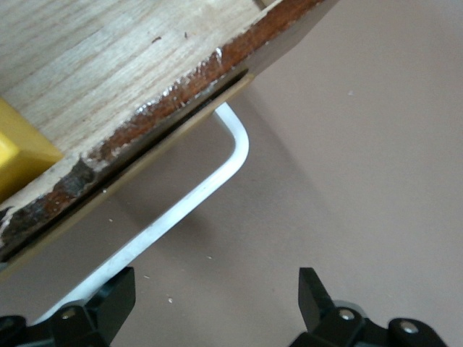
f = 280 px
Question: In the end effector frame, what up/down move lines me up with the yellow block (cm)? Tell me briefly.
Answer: Shift 7.6 centimeters up to line up.

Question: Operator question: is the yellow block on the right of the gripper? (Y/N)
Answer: N

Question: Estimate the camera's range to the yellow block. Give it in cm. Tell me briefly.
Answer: Roughly 10.9 centimeters from the viewpoint.

